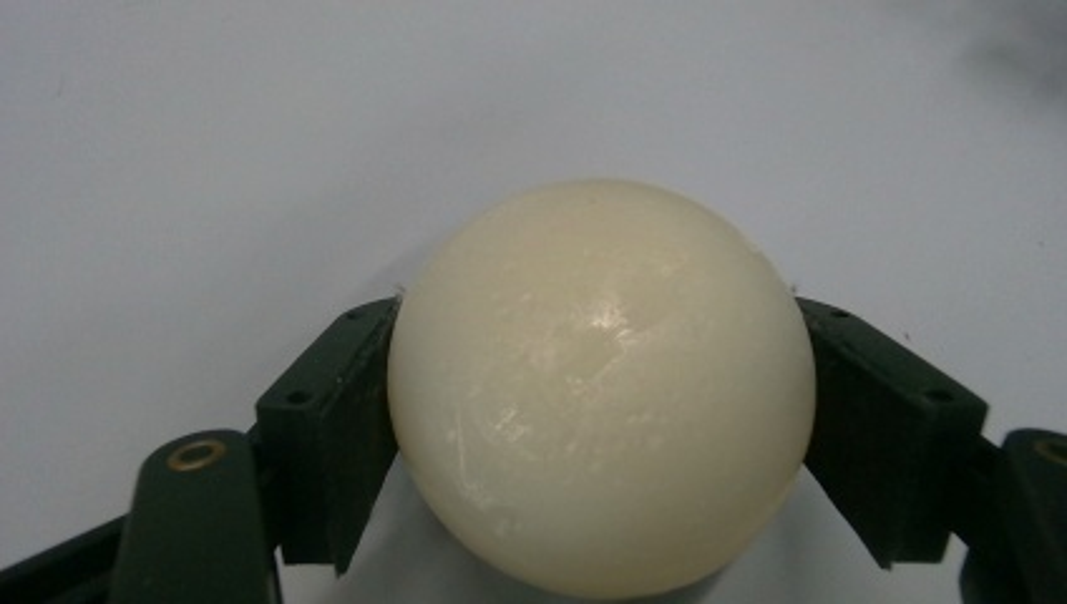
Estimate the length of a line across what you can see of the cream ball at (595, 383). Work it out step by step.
Actual span ≈ 5.9 cm
Opposite edges: (452, 240), (751, 539)
Span in the image = sqrt((751 - 452)^2 + (539 - 240)^2) = 423 px
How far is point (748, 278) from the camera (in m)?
0.08
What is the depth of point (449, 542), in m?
0.10
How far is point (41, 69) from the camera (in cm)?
15.2
